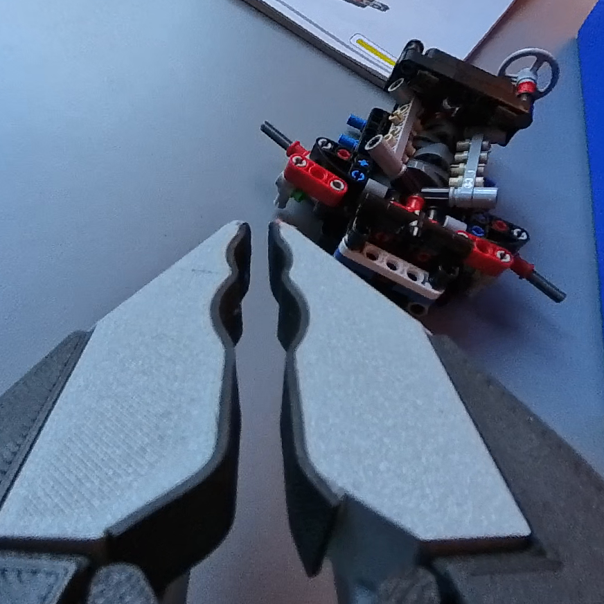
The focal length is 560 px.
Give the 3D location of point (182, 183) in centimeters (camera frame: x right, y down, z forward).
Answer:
(-4.8, -4.7, 21.2)

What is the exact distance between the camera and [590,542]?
0.223ft

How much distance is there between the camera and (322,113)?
256 mm

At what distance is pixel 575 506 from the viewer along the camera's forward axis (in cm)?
7.2

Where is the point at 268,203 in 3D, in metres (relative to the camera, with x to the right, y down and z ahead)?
(-0.015, -0.040, 0.220)

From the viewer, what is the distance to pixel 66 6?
24.1 centimetres

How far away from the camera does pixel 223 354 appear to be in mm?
90

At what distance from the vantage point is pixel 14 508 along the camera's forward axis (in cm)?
6.6

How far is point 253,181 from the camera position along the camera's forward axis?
0.223 m

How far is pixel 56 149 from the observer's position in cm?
20.2

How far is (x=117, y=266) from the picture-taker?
18.7 centimetres
